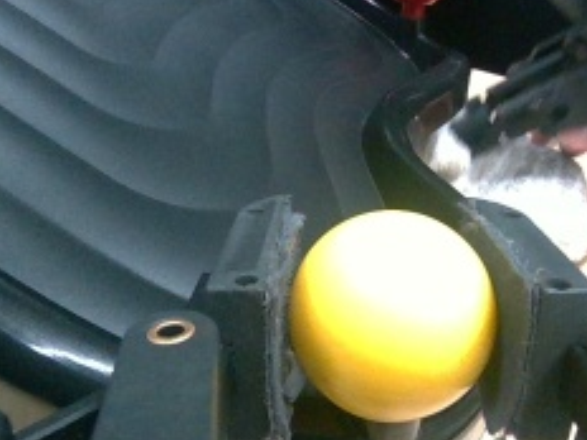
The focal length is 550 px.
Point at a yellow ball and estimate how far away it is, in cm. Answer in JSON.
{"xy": [393, 312], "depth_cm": 8.3}
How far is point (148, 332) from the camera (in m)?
0.072
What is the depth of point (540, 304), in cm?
7.7
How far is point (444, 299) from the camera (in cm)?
8.5
